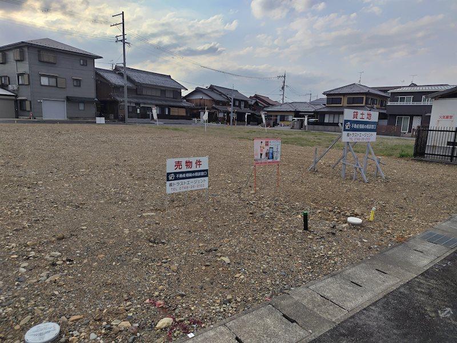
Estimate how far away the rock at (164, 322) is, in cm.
287.5
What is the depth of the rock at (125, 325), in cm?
282.8
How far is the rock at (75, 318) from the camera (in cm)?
287.9
